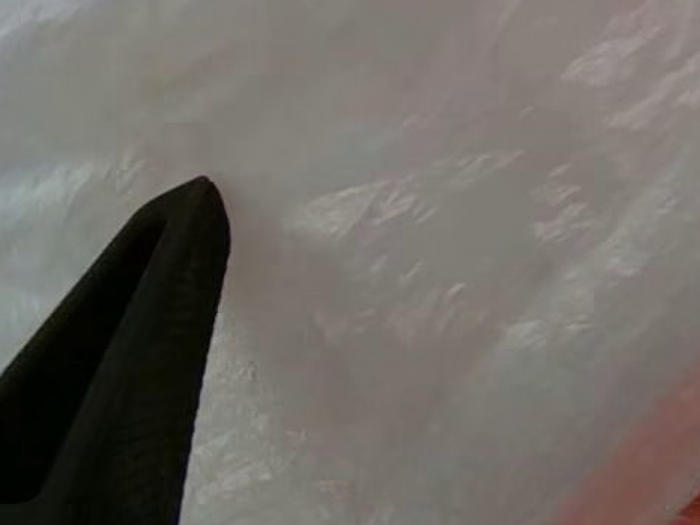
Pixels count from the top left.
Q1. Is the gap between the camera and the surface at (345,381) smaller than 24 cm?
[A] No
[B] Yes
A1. B

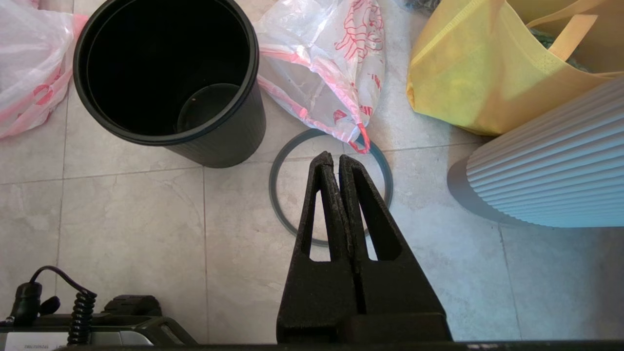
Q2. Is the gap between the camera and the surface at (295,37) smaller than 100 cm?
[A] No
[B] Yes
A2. B

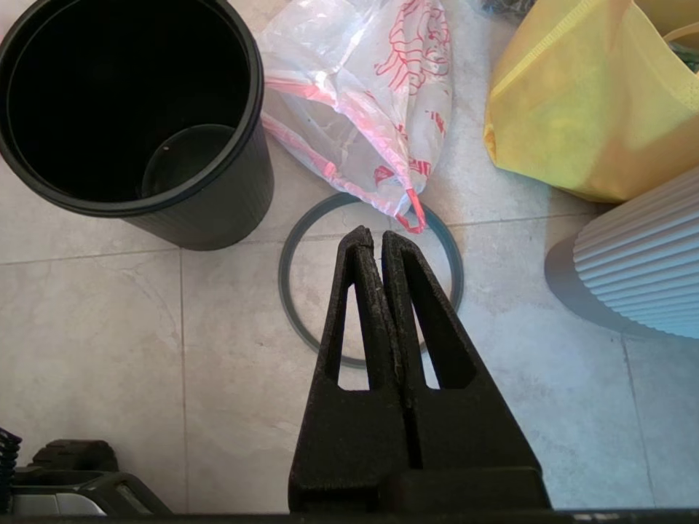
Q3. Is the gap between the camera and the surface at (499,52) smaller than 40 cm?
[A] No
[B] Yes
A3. A

